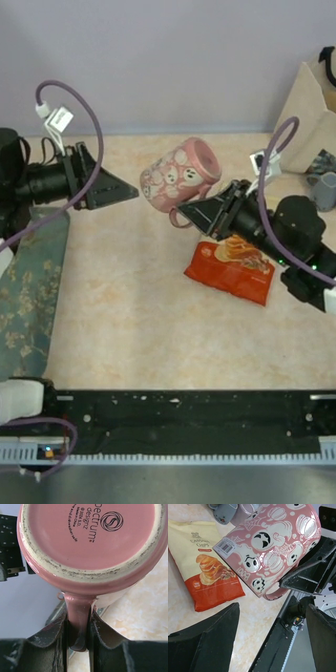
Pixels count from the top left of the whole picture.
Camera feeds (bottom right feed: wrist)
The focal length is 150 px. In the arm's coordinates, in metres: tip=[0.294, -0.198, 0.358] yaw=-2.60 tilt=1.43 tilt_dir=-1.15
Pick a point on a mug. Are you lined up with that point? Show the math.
Mug: pixel (271, 542)
Going straight down, the gripper lands at: (177, 646)
Gap right in the image: about -0.019 m, ignoring height (the point only appears right of the landing spot because of the viewpoint)
Gap up in the image: about 0.060 m
Image right, in the arm's axes = (cos(yaw), sin(yaw)) = (cos(-2.60), sin(-2.60)) = (-0.857, -0.516)
Image up, in the arm's axes = (-sin(yaw), cos(yaw)) = (0.516, -0.857)
Move = gap right * image right + gap up * image up = -0.019 * (-0.857, -0.516) + 0.060 * (0.516, -0.857) = (0.047, -0.042) m
New position = tip + move = (0.294, -0.198) + (0.047, -0.042) = (0.341, -0.240) m
Distance to move = sqrt(0.047^2 + (-0.042)^2) = 0.063 m
Lined up (within 0.02 m)? 0.063 >= 0.02, so no
